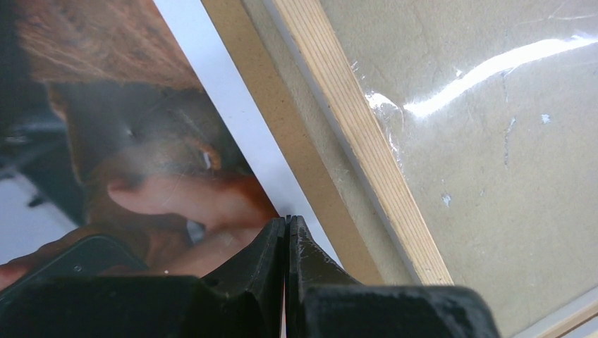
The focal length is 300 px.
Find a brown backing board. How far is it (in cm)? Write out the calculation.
Position in the image: (269, 91)
Opposite edges: (280, 148), (306, 134)
Size in the image = sqrt((306 - 280)^2 + (148 - 134)^2) = 30 px
Physical size ≈ 1.4 cm
Distance from the camera = focal length * physical size / size in the image = 300 * 1.4 / 30 = 14.0 cm
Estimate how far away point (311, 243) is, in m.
0.10
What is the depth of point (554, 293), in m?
0.21
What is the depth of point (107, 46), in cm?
11.9
